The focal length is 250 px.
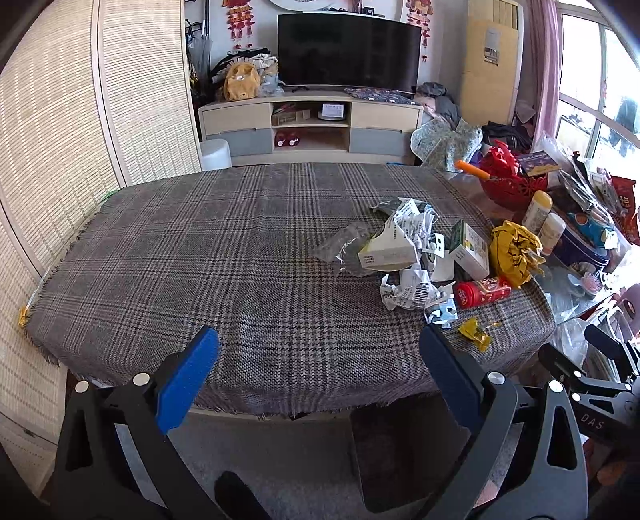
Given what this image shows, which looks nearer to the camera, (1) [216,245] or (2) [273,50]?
(1) [216,245]

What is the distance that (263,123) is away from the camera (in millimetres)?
1364

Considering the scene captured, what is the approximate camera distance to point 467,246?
0.296 metres

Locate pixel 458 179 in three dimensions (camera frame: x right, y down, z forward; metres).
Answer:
(0.375, -0.215, 0.577)

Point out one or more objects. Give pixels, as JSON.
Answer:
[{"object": "woven screen", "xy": [60, 140]}]

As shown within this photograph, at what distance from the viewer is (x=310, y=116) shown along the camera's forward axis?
150.5 centimetres

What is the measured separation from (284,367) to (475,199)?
56.0cm

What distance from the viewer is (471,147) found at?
125.3cm

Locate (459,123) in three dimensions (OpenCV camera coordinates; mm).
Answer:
(1041, -1019, 1445)

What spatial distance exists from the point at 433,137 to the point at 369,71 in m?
0.699

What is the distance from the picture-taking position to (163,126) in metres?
0.786

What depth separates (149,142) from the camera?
745 millimetres

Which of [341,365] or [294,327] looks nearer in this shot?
[341,365]

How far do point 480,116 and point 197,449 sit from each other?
232.0 cm

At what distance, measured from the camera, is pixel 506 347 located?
23.3cm

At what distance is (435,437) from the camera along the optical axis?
0.281m

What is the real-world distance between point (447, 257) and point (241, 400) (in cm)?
32.1

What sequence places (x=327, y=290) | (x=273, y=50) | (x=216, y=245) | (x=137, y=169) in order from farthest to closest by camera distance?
1. (x=273, y=50)
2. (x=137, y=169)
3. (x=216, y=245)
4. (x=327, y=290)
